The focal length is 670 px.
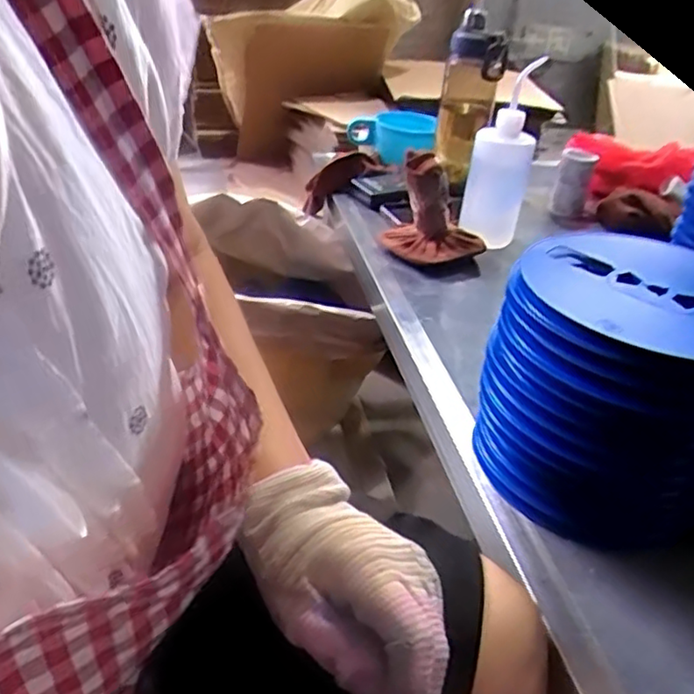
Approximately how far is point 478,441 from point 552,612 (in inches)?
5.57

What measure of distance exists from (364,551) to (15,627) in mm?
156

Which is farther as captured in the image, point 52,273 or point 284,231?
point 284,231

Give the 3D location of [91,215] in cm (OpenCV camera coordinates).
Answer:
(-8.8, -4.5, 23.0)

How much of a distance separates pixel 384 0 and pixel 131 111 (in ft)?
8.041

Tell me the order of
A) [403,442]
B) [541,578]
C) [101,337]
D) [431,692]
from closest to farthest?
[101,337]
[431,692]
[541,578]
[403,442]

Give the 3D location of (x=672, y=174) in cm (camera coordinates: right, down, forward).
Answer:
(54.9, -29.0, 112.6)

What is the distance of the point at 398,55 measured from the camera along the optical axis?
2.332 meters

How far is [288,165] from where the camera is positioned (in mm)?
2436

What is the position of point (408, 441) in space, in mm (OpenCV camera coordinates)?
(111, 170, 1205)

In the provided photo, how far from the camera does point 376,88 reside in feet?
7.653

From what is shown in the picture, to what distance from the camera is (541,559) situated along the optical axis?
43.8 centimetres

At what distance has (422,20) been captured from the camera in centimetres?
232.2

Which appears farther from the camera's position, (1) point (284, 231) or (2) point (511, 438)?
(1) point (284, 231)

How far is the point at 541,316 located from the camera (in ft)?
1.360

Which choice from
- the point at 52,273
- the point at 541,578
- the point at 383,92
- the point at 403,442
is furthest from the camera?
the point at 383,92

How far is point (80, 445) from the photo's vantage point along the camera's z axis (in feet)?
0.816

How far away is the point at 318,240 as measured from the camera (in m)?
0.972

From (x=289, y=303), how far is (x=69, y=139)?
0.670 meters

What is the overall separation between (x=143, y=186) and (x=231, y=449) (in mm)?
134

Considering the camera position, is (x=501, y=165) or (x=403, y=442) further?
(x=403, y=442)

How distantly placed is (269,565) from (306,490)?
4.6 centimetres

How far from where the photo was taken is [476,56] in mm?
971
